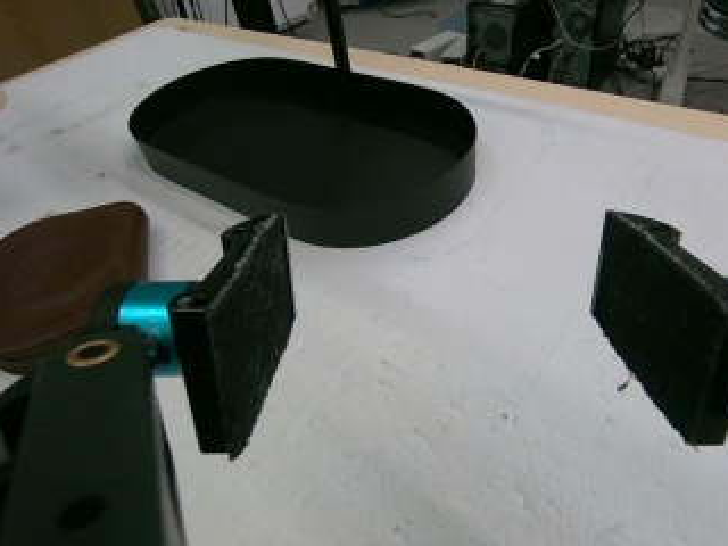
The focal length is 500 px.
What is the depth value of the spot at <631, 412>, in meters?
about 0.195 meters
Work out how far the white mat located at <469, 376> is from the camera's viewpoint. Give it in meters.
about 0.221 meters
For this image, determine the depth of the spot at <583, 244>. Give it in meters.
about 0.267 meters
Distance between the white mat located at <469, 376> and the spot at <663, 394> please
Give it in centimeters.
about 14.0 centimeters
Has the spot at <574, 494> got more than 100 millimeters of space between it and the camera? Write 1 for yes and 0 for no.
1
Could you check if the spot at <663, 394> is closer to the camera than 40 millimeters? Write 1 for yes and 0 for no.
0
